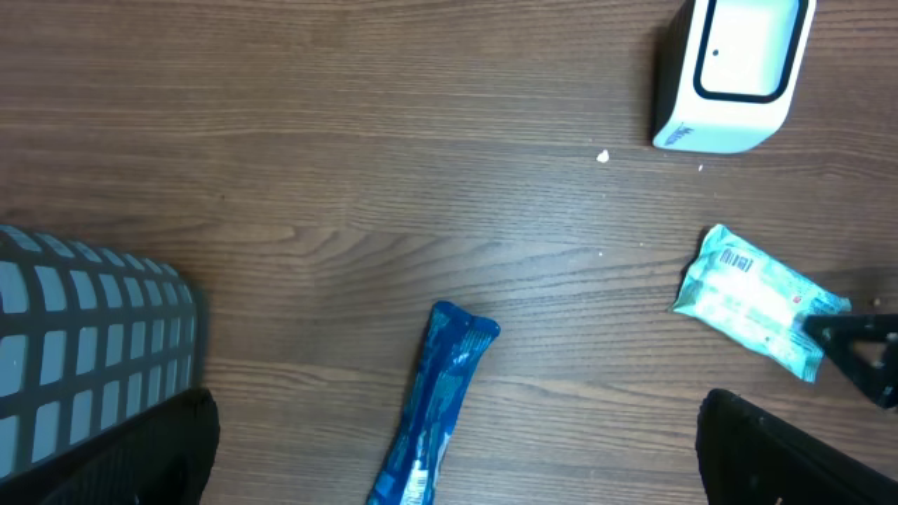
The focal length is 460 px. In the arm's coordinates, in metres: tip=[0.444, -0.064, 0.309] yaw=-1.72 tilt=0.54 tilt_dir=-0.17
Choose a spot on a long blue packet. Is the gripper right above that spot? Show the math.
Long blue packet: pixel (463, 334)
Spot straight below the gripper: (445, 324)
Error right in the image: about 0.015 m
Error up in the image: about -0.007 m
Image right, in the arm's axes = (cos(yaw), sin(yaw)) = (cos(-1.72), sin(-1.72)) = (-0.149, -0.989)
Image up, in the arm's axes = (-sin(yaw), cos(yaw)) = (0.989, -0.149)
Move = error right * image right + error up * image up = 0.015 * (-0.149, -0.989) + (-0.007) * (0.989, -0.149) = (-0.009, -0.014) m
Goal = tip + move = (0.444, -0.064) + (-0.009, -0.014) = (0.435, -0.078) m
Length of the move = sqrt((-0.009)^2 + (-0.014)^2) = 0.017 m
Lined up (within 0.02 m)? 0.017 < 0.02, so yes
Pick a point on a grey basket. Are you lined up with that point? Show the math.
Grey basket: pixel (101, 309)
Spot straight below the gripper: (445, 324)
Error right in the image: about -0.196 m
Error up in the image: about 0.015 m
Image right, in the arm's axes = (cos(yaw), sin(yaw)) = (cos(-1.72), sin(-1.72)) = (-0.149, -0.989)
Image up, in the arm's axes = (-sin(yaw), cos(yaw)) = (0.989, -0.149)
Move = error right * image right + error up * image up = -0.196 * (-0.149, -0.989) + 0.015 * (0.989, -0.149) = (0.044, 0.192) m
Goal = tip + move = (0.444, -0.064) + (0.044, 0.192) = (0.488, 0.128) m
Length of the move = sqrt(0.044^2 + 0.192^2) = 0.197 m
Lined up (within 0.02 m)? 0.197 >= 0.02, so no
